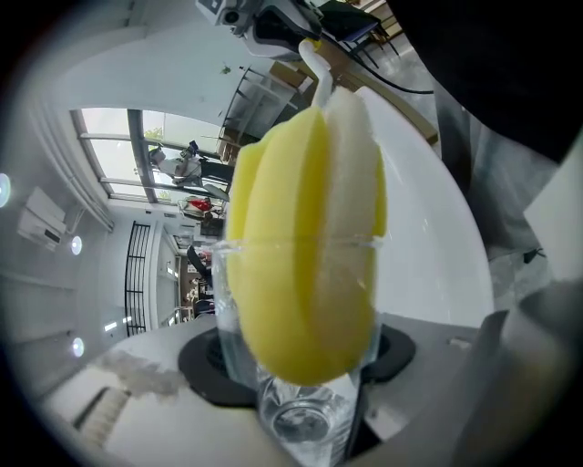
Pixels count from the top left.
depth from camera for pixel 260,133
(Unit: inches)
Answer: The camera is 79.4 in from pixel 260,133.
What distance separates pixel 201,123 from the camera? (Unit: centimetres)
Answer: Roughly 175.8 cm from the viewpoint.
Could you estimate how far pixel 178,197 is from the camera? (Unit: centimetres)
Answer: Depth: 350.9 cm.
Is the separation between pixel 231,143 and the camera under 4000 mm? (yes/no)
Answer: yes
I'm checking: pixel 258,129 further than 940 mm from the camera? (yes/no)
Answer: yes
